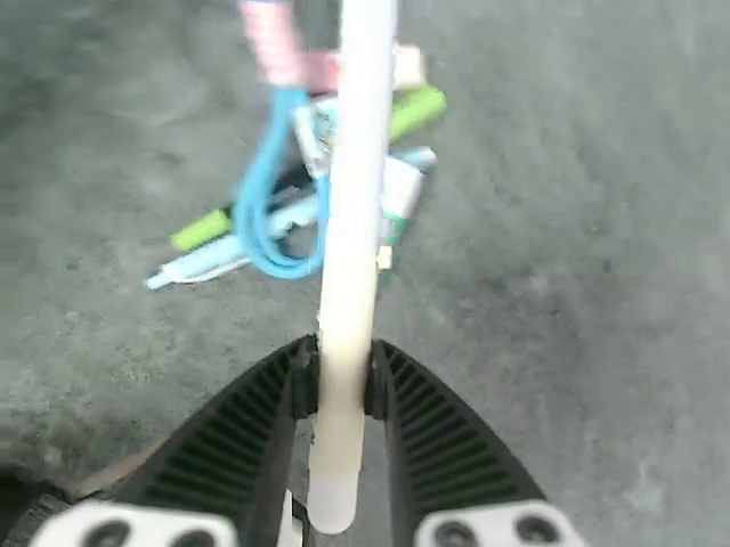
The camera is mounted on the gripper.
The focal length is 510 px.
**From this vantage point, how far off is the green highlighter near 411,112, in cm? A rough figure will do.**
around 24 cm

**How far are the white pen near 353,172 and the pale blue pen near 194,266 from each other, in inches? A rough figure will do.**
around 5 in

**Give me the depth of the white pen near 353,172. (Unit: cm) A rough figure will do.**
around 13 cm

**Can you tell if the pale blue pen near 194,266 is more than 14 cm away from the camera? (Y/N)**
Y

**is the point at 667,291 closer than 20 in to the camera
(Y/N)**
Y

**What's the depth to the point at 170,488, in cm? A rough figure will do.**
around 8 cm

